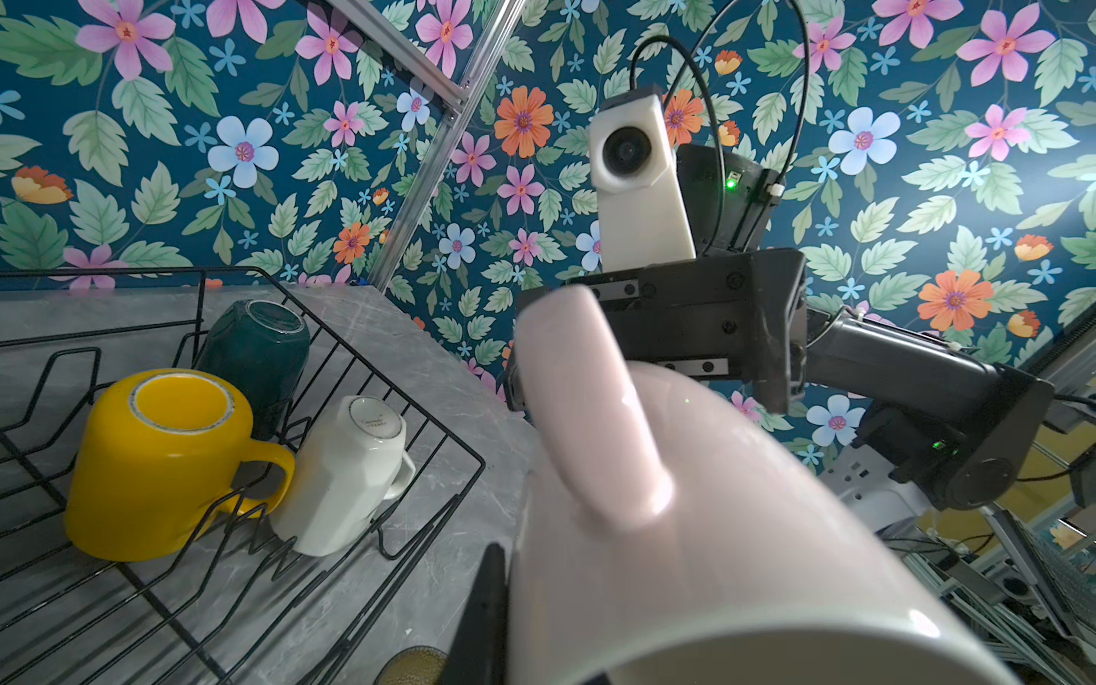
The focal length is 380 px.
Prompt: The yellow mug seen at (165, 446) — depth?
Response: 22.4cm

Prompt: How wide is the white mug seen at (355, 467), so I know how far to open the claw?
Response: 7.7cm

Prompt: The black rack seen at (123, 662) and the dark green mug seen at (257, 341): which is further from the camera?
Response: The dark green mug

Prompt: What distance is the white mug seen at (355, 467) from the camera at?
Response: 29.6cm

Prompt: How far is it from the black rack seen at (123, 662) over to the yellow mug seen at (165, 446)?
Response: 13.0cm

